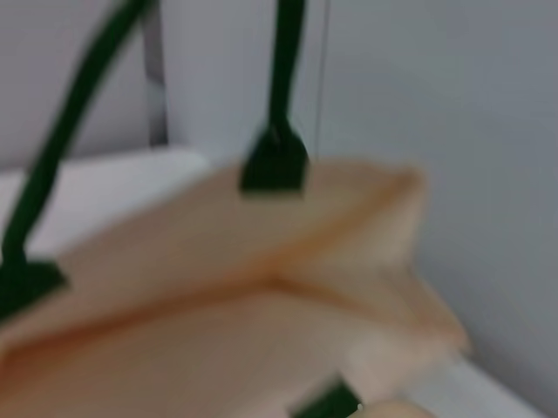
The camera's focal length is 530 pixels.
Question: In this picture, how far from the camera is the point at [311, 20] in cm? Just the number.
Answer: 56.3

Question: Distance between the point at [85, 215] and the point at [542, 385] please
Give it in cm. Just the number.
Answer: 51.1

Question: Need depth of the point at [11, 158] from the camera. Give it in cm. Just the number.
Answer: 78.0

Question: How far apart are the point at [492, 382] and the point at [391, 138] in real space, point to point in cm? Just the number.
Answer: 23.0

Question: Distance from camera to the point at [489, 355]: does it exceed 83 cm? Reply YES or NO.
Answer: NO

Question: Determine whether the point at [542, 385] or the point at [85, 215] is closer to the camera.
Answer: point at [542, 385]

